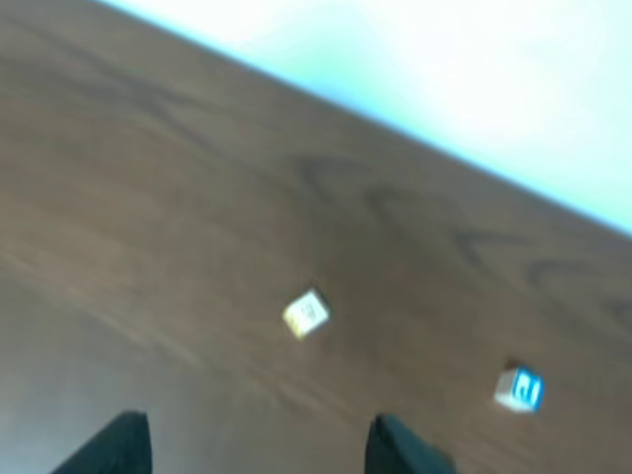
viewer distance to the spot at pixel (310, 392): 51.2 centimeters
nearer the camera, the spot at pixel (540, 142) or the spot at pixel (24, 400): the spot at pixel (24, 400)
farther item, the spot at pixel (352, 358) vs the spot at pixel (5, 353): the spot at pixel (352, 358)
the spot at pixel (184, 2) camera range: 60.7 centimeters
